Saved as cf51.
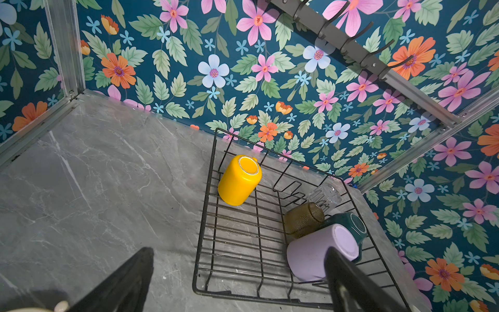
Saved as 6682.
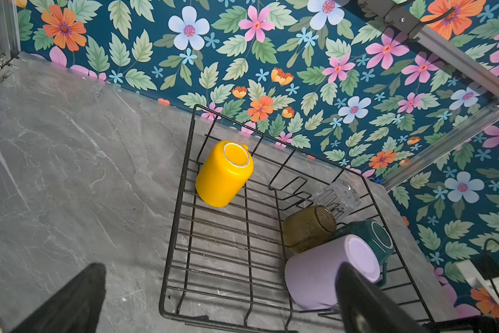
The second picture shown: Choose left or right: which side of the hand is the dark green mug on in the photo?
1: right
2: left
1

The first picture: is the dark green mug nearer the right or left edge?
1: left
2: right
2

